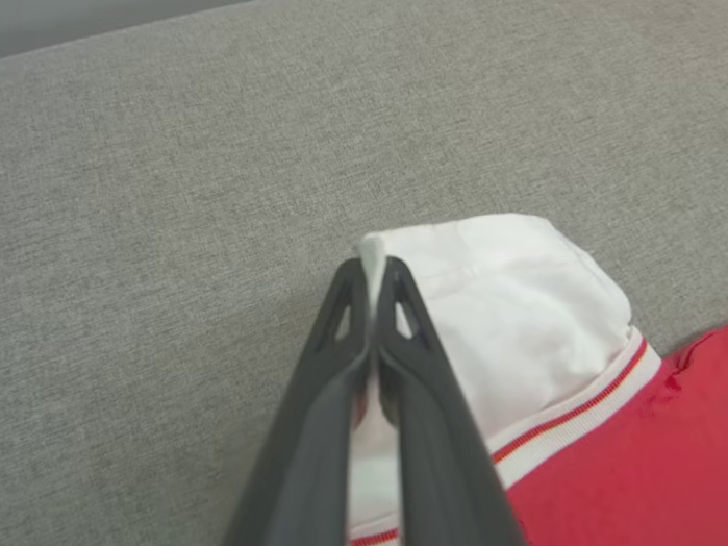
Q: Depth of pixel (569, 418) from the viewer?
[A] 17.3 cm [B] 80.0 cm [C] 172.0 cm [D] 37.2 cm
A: A
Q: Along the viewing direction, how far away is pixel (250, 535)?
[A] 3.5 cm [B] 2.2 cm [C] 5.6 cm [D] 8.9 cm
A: C
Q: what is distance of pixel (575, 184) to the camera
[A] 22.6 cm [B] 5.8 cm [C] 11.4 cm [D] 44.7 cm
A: A
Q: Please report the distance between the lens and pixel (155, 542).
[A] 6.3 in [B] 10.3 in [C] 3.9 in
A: A
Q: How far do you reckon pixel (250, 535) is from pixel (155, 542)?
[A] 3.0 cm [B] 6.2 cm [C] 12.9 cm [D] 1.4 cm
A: C
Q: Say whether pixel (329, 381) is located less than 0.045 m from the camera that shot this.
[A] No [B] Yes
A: A
